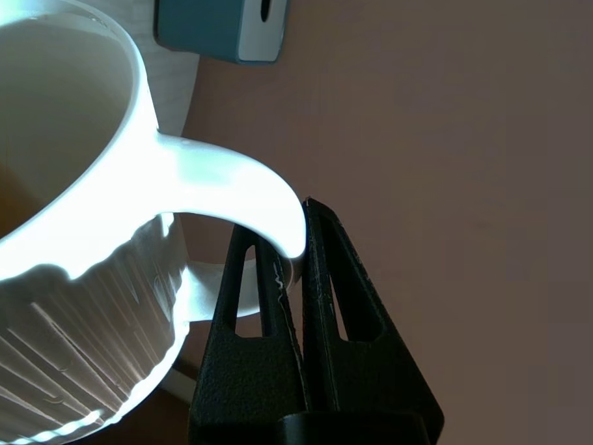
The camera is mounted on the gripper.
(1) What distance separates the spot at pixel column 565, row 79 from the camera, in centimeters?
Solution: 38.4 centimeters.
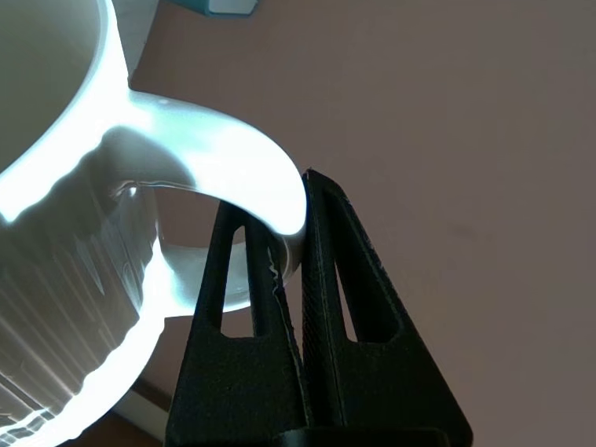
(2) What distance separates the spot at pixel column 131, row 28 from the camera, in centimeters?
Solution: 45.2 centimeters.
